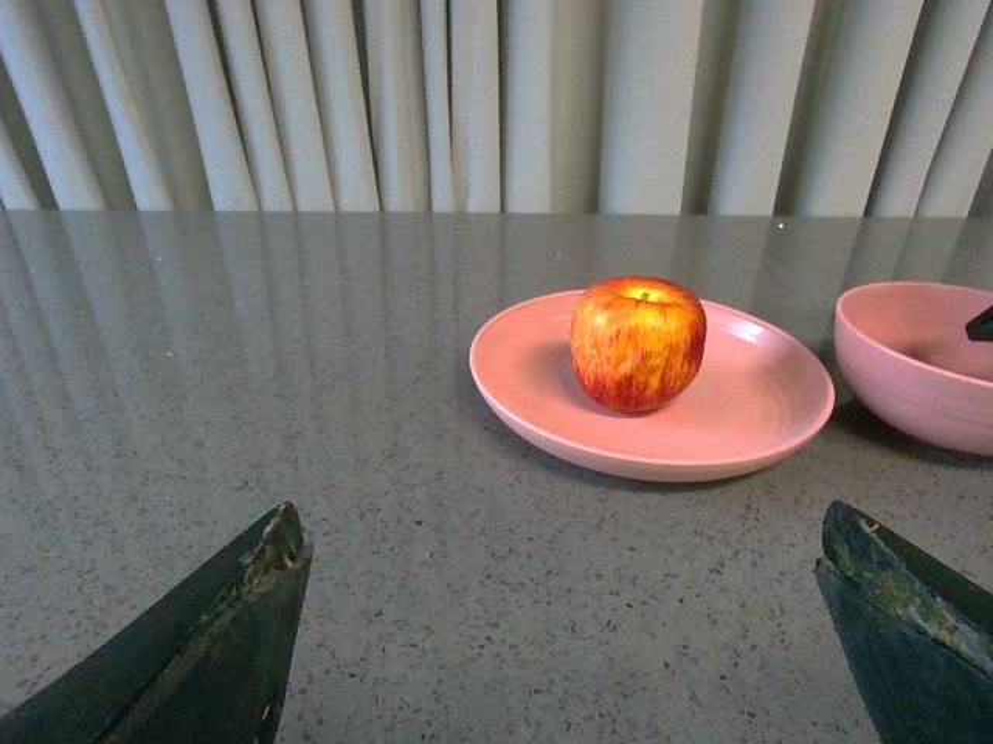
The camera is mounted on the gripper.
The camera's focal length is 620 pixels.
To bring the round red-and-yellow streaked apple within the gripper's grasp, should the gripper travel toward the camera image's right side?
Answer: yes
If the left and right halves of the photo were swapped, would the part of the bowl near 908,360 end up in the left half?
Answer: yes
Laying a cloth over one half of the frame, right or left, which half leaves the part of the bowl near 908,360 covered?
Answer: right
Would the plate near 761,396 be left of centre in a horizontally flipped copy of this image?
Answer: yes
